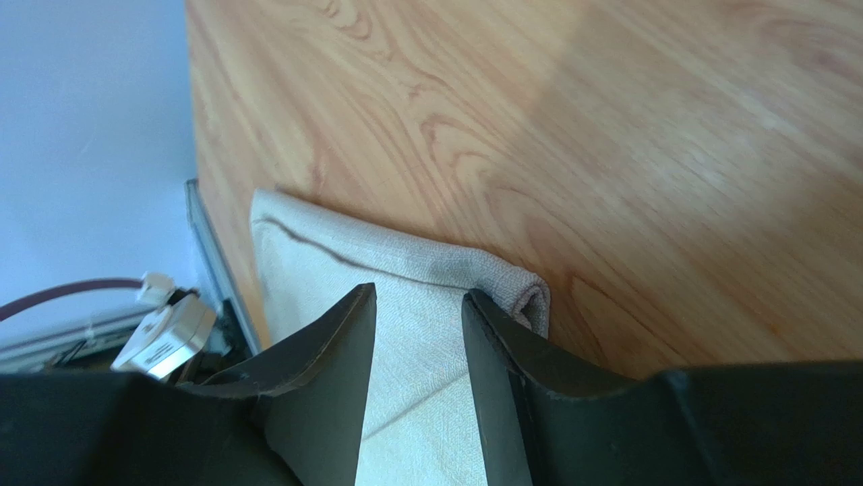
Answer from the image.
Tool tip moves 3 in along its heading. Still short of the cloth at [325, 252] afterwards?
no

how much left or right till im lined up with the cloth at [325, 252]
5.3 cm to the left or so.

